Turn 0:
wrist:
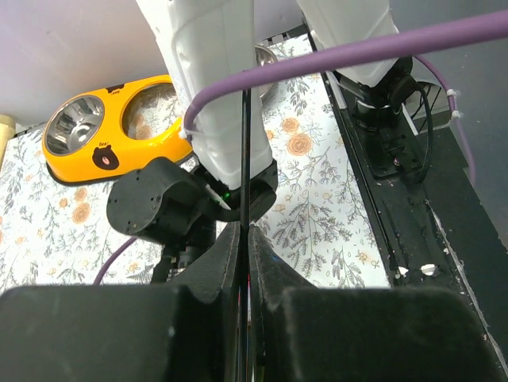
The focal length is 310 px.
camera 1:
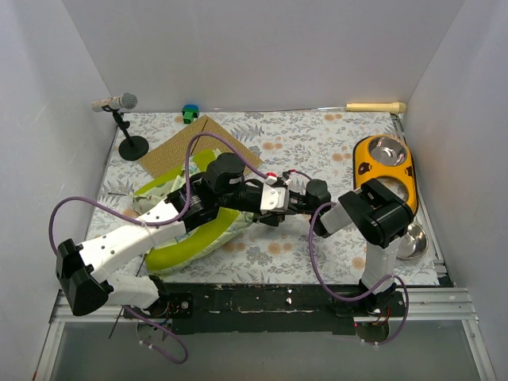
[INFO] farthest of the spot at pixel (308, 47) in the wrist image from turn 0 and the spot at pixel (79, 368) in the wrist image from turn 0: spot at pixel (308, 47) in the wrist image from turn 0
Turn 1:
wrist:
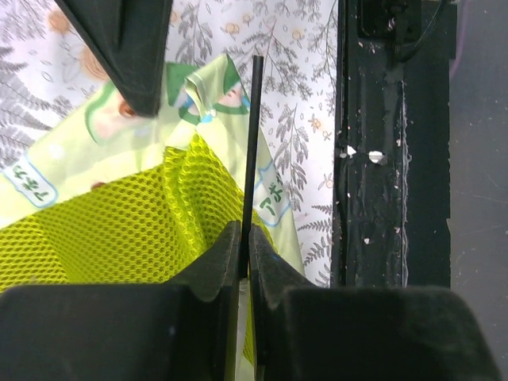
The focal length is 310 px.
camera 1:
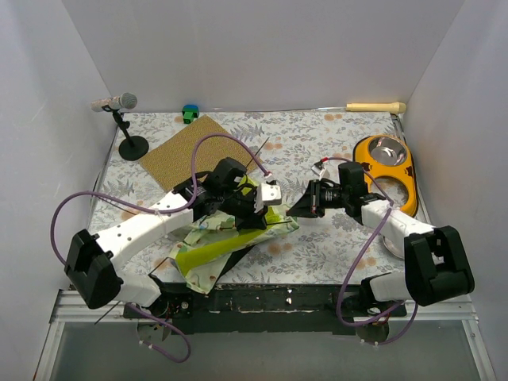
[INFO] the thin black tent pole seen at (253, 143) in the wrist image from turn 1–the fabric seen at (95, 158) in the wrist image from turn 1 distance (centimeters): 10
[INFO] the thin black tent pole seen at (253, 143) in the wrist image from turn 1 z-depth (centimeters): 13
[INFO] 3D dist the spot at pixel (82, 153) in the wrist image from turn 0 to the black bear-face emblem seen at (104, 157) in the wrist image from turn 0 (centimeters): 5
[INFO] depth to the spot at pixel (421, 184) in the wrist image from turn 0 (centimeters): 41
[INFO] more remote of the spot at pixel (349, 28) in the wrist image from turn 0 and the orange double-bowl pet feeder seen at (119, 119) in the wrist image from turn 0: orange double-bowl pet feeder seen at (119, 119) in the wrist image from turn 0
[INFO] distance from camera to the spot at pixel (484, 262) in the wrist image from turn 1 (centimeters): 34
